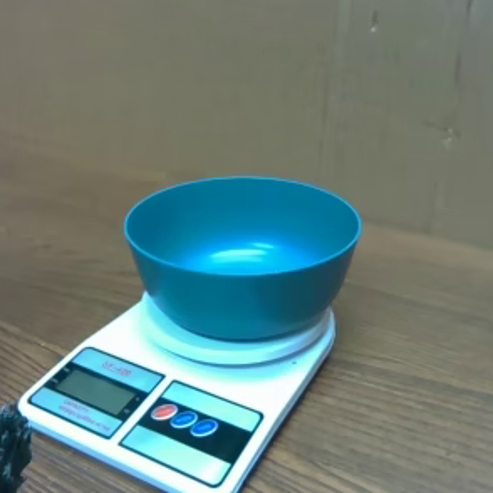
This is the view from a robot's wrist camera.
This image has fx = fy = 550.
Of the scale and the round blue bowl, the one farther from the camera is the round blue bowl.
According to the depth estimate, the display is 0.345 m from the camera.
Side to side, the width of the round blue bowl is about 0.136 m.
